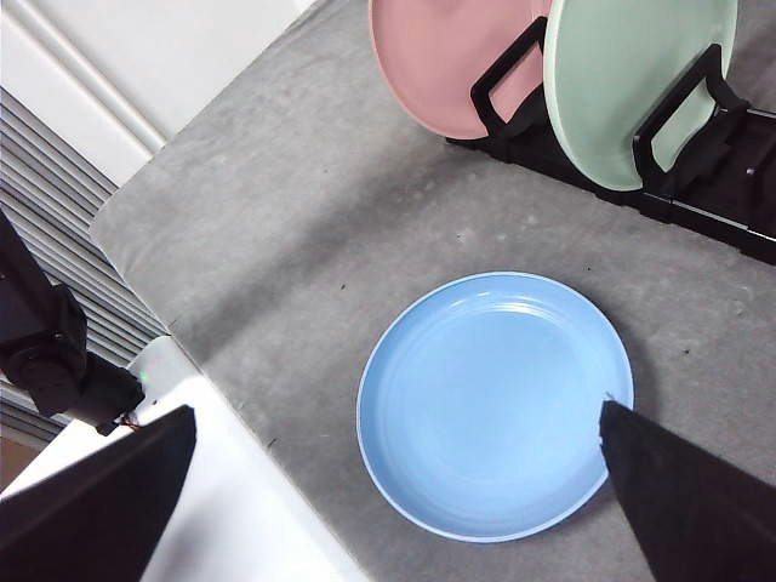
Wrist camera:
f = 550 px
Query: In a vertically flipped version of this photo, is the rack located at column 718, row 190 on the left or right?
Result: Right.
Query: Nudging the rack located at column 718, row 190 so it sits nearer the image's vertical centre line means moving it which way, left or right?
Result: Left.
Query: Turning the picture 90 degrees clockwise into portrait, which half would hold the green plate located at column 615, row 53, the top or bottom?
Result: Bottom.
